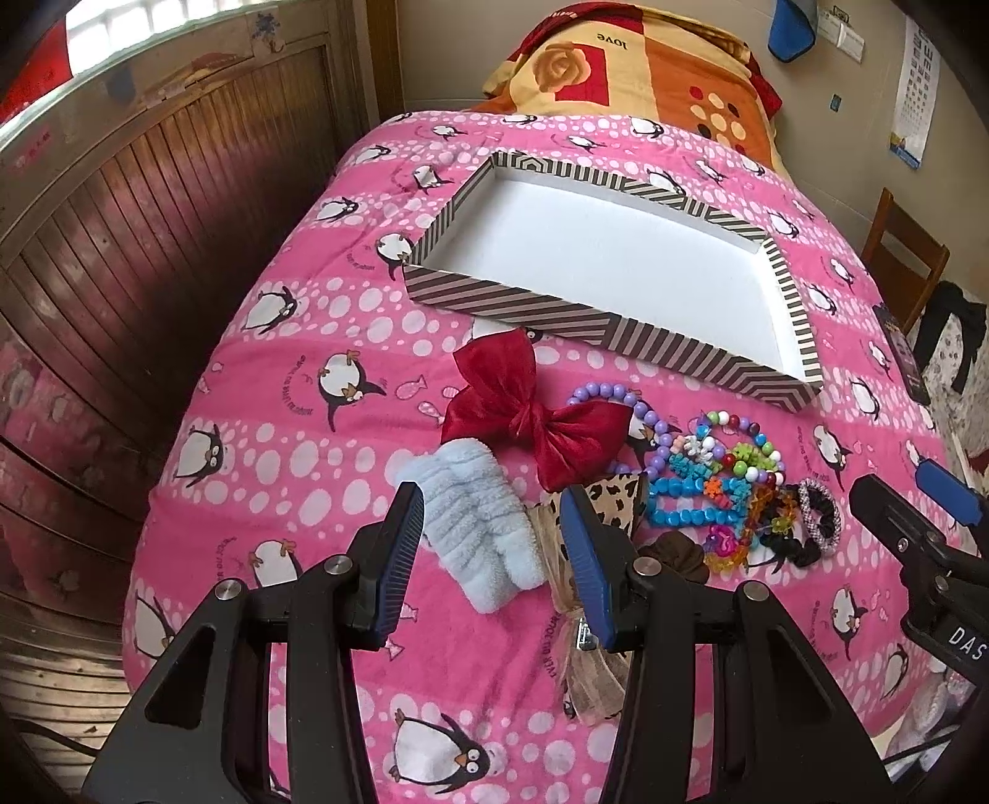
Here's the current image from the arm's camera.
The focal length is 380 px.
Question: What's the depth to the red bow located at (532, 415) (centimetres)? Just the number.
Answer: 20.9

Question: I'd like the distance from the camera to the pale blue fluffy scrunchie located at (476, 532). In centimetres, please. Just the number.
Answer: 16.2

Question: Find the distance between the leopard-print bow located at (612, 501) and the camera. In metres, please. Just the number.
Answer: 0.173

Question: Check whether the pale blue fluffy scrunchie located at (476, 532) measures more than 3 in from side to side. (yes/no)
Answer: No.

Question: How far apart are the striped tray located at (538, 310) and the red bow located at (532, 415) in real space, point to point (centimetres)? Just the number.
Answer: 7.7

